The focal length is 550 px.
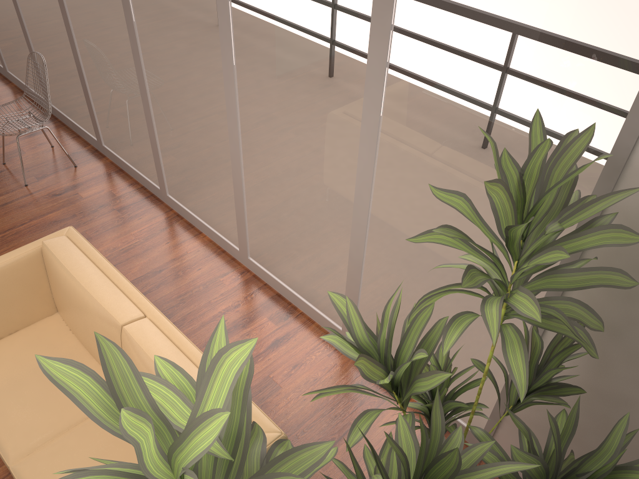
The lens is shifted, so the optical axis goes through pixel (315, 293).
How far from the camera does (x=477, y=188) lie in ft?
7.08

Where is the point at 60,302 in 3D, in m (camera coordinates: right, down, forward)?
(-1.34, 0.05, 2.89)

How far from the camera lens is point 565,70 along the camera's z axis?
1.70m

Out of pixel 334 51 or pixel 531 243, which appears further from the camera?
pixel 334 51

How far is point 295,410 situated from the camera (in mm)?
3152

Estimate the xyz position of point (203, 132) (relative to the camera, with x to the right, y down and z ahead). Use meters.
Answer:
(-0.71, -1.02, 3.51)

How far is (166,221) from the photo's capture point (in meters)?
4.34

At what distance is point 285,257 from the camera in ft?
11.5

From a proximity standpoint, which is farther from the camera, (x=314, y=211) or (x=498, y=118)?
(x=314, y=211)

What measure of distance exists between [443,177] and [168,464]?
1707 mm

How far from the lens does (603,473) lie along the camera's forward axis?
1342 mm

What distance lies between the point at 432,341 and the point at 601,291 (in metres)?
0.67

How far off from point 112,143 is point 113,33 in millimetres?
1150

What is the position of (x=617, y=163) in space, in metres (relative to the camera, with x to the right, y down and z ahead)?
(0.94, -0.40, 1.72)

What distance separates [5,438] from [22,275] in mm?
847

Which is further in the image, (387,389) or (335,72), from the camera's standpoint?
(335,72)

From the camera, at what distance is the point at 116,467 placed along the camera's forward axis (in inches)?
43.9

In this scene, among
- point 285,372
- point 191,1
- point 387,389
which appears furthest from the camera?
point 285,372

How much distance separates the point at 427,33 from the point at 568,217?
93 cm

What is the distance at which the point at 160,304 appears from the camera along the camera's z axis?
3708 millimetres

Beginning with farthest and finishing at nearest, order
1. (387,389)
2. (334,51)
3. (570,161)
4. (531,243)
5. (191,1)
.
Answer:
(191,1) → (334,51) → (387,389) → (531,243) → (570,161)

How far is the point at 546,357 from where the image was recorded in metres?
1.91

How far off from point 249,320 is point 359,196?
132 cm
